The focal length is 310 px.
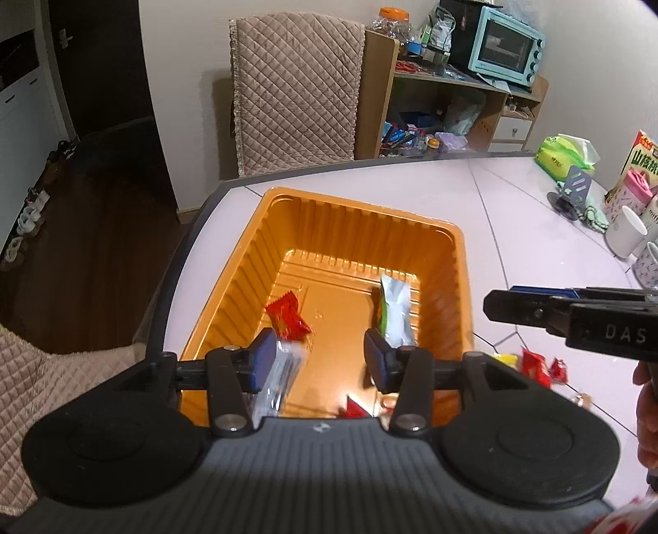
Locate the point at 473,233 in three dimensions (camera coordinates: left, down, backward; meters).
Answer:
(-0.222, -0.039, -0.407)

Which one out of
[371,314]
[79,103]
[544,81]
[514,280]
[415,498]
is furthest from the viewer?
[79,103]

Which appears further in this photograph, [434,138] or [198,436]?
[434,138]

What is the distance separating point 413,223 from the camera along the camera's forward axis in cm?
30.9

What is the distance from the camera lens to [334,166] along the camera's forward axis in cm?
48.2

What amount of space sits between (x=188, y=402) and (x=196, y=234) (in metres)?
0.232

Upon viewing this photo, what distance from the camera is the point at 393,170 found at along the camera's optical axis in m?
0.491

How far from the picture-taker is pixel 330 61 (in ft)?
2.786

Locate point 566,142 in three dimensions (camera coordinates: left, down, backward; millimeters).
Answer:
(-594, -285, -525)

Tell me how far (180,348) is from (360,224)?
222 millimetres

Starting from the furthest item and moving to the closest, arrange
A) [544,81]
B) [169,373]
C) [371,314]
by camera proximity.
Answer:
[544,81] → [371,314] → [169,373]

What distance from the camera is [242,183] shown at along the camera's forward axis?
1.438 feet

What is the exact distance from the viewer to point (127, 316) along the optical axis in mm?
1052

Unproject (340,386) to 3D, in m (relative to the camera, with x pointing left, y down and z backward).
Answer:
(-0.017, 0.113, -0.256)

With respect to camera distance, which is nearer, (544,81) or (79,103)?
(544,81)

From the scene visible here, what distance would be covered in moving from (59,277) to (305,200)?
1.540 metres

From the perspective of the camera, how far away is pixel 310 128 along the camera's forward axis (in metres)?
1.000

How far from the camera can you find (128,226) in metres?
1.373

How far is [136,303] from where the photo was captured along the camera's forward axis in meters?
1.099

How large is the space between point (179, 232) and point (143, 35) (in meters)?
0.923

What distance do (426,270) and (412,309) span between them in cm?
4.8

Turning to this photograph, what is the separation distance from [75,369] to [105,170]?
1754mm

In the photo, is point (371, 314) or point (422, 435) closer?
point (422, 435)
